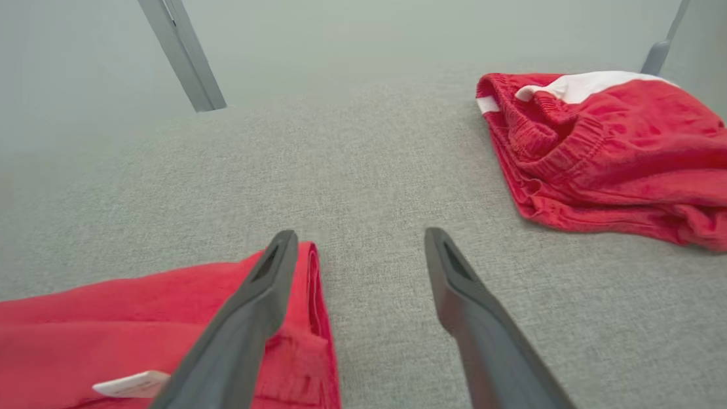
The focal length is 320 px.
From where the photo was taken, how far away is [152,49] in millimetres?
601

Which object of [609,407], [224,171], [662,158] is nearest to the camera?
[609,407]

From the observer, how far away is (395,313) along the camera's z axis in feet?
0.565

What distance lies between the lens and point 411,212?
22.0 centimetres

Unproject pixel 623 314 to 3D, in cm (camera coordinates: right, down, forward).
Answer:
(13.1, 5.5, 16.3)

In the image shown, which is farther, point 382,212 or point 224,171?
point 224,171

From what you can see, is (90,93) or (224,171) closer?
(224,171)

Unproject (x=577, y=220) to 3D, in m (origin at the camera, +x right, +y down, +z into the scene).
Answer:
(0.127, 0.010, 0.195)

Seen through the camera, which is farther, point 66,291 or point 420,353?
point 66,291

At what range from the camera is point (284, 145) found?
0.969 ft

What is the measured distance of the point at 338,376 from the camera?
0.154 meters

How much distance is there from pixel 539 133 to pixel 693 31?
2.699 ft

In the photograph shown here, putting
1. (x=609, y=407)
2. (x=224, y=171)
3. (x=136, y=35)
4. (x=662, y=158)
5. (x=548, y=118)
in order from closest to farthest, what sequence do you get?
(x=609, y=407) < (x=662, y=158) < (x=548, y=118) < (x=224, y=171) < (x=136, y=35)

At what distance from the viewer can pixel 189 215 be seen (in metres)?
0.239

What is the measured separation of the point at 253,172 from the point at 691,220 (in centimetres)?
28.9

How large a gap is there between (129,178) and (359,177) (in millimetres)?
218

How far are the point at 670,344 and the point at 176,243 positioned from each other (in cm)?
28.9

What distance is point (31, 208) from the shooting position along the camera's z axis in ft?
0.905

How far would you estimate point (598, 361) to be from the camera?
0.489 ft

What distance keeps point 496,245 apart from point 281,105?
281 millimetres

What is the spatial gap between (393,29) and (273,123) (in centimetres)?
40.5

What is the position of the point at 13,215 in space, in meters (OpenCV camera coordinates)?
(-0.323, 0.010, 0.271)

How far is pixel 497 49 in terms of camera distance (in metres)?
0.663
